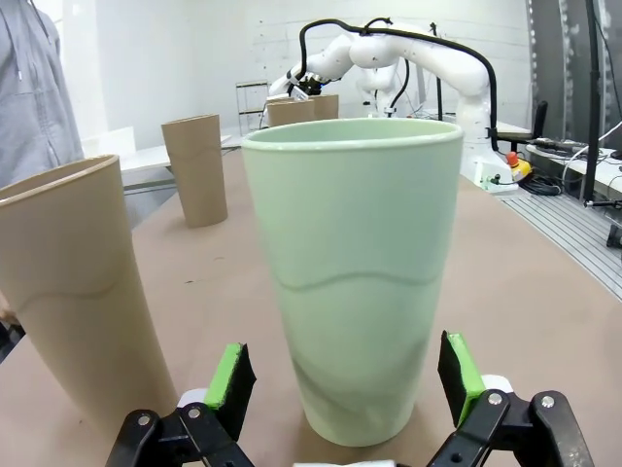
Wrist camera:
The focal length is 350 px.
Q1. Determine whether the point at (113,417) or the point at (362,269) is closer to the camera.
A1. Weighing the point at (113,417) against the point at (362,269) for camera distance, the nearer is the point at (362,269).

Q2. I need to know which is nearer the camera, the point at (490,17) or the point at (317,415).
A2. Between the point at (490,17) and the point at (317,415), the one that comes first in depth is the point at (317,415).

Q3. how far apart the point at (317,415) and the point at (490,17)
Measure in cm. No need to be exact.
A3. As the crow flies, the point at (317,415) to the point at (490,17) is 439 cm.

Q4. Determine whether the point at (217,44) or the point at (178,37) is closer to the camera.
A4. Of the point at (217,44) and the point at (178,37), the lower depth value goes to the point at (178,37).

